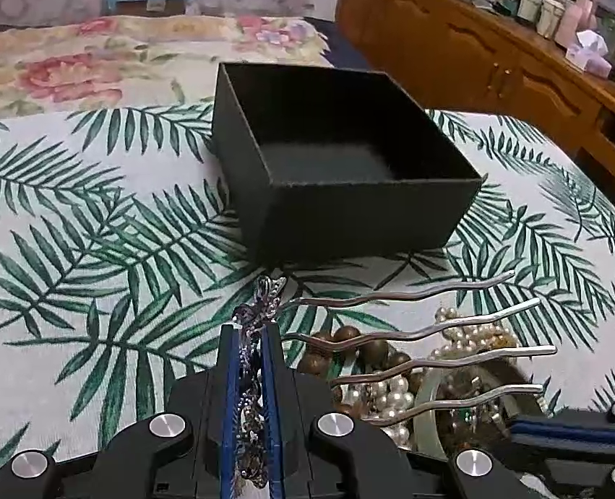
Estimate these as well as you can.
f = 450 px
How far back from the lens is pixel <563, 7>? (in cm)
~129.0 cm.

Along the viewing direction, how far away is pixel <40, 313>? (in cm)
~17.8 cm.

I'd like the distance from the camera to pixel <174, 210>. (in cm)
~24.5 cm.

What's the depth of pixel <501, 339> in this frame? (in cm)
~23.1 cm.

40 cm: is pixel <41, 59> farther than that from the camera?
Yes.

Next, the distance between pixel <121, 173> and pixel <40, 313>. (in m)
~0.110 m.

